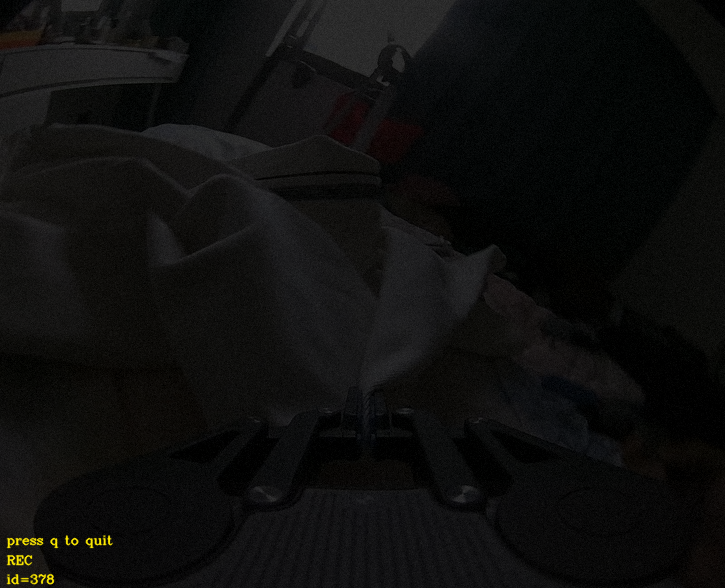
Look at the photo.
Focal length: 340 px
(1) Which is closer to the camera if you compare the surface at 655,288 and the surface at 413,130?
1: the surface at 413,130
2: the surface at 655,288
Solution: 1
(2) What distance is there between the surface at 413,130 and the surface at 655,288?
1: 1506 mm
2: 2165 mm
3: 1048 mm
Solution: 1
